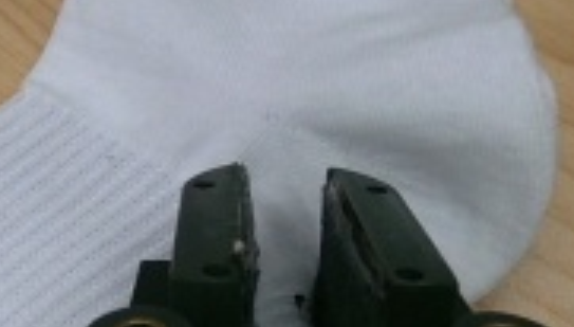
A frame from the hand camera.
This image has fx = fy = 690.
**Question:** Compute the depth of point (x=233, y=87) in camera coordinates. I need it in centimeters. Round it.
**Answer:** 13

**Question:** Estimate how far from the lens point (x=477, y=274) is. I need it in centimeters. Round it.
**Answer:** 10

**Question:** Taking point (x=363, y=153) as the reference, how far behind it is point (x=423, y=36) in depth (centimeters)? Round it.
**Answer:** 2

**Question:** how far away is point (x=385, y=42) from the camera in this shot
I need it in centimeters. Round it.
**Answer:** 13

